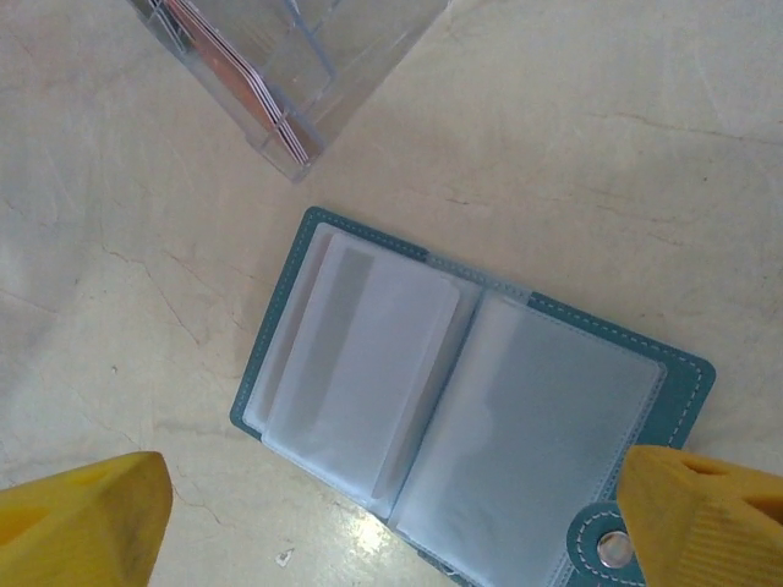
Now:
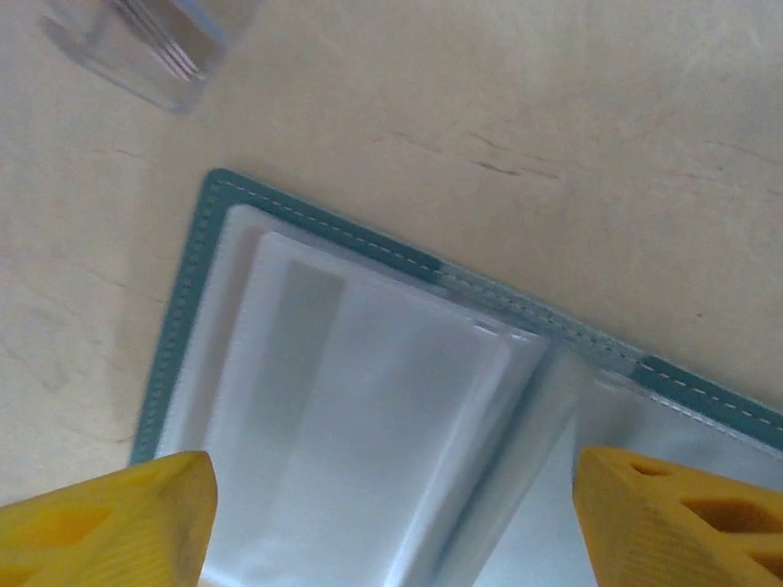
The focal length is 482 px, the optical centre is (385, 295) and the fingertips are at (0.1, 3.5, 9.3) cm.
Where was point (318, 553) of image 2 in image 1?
[347, 431]
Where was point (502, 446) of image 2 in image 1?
[456, 352]
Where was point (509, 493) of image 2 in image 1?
[460, 382]
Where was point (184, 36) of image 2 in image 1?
[305, 142]
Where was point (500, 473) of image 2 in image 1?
[455, 370]
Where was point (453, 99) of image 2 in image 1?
[435, 169]
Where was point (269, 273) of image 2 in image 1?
[334, 256]
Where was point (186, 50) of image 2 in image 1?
[305, 149]
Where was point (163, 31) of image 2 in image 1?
[296, 140]
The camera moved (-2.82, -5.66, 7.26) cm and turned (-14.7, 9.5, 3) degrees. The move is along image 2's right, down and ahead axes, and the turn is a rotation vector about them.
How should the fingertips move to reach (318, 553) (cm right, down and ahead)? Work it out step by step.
Match in image 1: (347, 431)
Lens distortion: small
Without the rotation = (347, 431) rotated by (14.7, -9.5, -3) degrees = (271, 309)
Shift in y = 309 - 553 = -244 px
Pixels from centre = 309 - 295 = 14 px
Depth = (focal length · move down - pixels from centre · move ahead) / shift = (482 · (-5.66) - 14 · 7.26) / (-244) = (-2728.12 - 101.64) / (-244) = -2829.76 / (-244) = 11.6 cm
Right of the camera = (x - centre x) · depth / focal length = (318 - 385) · 11.6 / 482 = -1.6 cm
Down from the camera = (y - centre y) · depth / focal length = (553 - 295) · 11.6 / 482 = 6.2 cm
From the fingertips = (right, down, depth) - fingertips = (-1.6, 6.2, 11.6) - (0.1, 3.5, 9.3) = (-1.7, 2.7, 2.3) cm
Between the fingers? no
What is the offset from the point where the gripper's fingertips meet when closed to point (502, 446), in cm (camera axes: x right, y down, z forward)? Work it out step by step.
Match in image 1: (456, 352)
Lens distortion: small
Without the rotation = (456, 352) rotated by (14.7, -9.5, -3) degrees = (375, 226)
Shift in y = 226 - 446 = -220 px
Pixels from centre = 226 - 295 = -69 px
Depth = (focal length · move down - pixels from centre · move ahead) / shift = (482 · (-5.66) - (-69) · 7.26) / (-220) = (-2728.12 - (-500.94)) / (-220) = -2227.18 / (-220) = 10.1 cm
Right of the camera = (x - centre x) · depth / focal length = (502 - 385) · 10.1 / 482 = 2.5 cm
Down from the camera = (y - centre y) · depth / focal length = (446 - 295) · 10.1 / 482 = 3.2 cm
From the fingertips = (right, down, depth) - fingertips = (2.5, 3.2, 10.1) - (0.1, 3.5, 9.3) = (2.4, -0.3, 0.8) cm
Between the fingers? maybe
